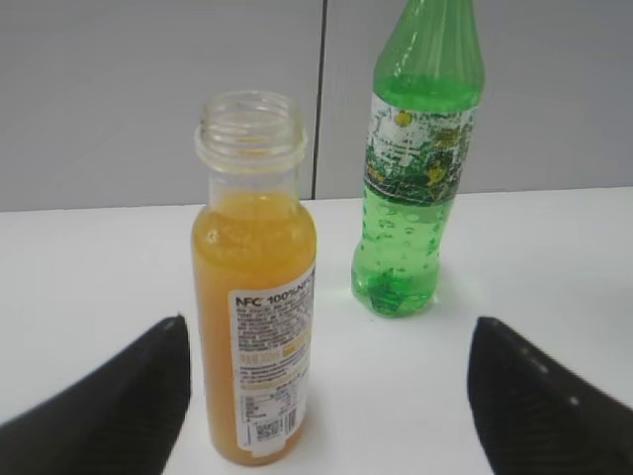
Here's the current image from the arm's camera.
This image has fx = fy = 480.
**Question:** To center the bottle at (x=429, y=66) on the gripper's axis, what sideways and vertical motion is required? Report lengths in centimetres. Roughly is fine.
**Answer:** Right 5 centimeters; up 6 centimeters.

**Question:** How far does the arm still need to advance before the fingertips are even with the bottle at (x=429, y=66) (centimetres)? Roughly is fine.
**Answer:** Approximately 17 centimeters.

